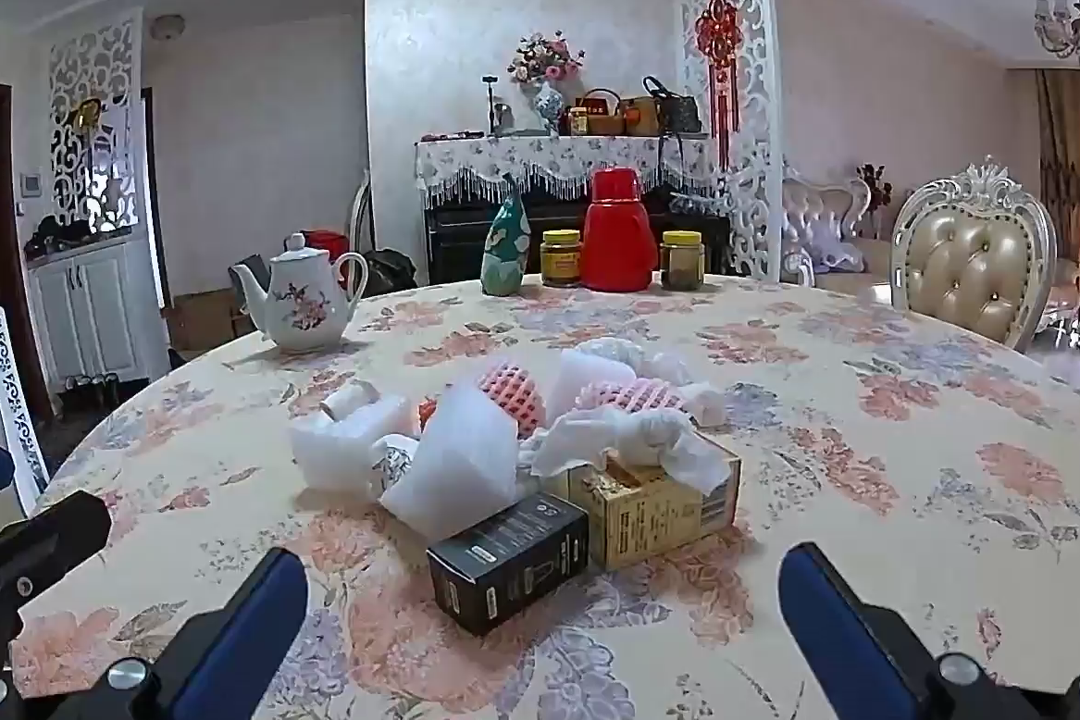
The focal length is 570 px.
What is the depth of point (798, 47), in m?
3.10
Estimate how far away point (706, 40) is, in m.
2.58
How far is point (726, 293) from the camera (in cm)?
104.5
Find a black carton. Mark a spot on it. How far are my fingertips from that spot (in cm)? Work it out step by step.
Where the fingertips would meet: at (550, 549), depth ≈ 12.9 cm
Black carton: at (512, 558), depth ≈ 27.4 cm
Forward = object depth − fingertip depth = 27.4 − 12.9 = 14.5 cm
Right of the fingertips ≈ -1.8 cm
Down from the fingertips ≈ 4.6 cm
Total distance = √(forward² + right² + down²) = √(14.5² + (-1.8)² + 4.6²) = 15.3 cm
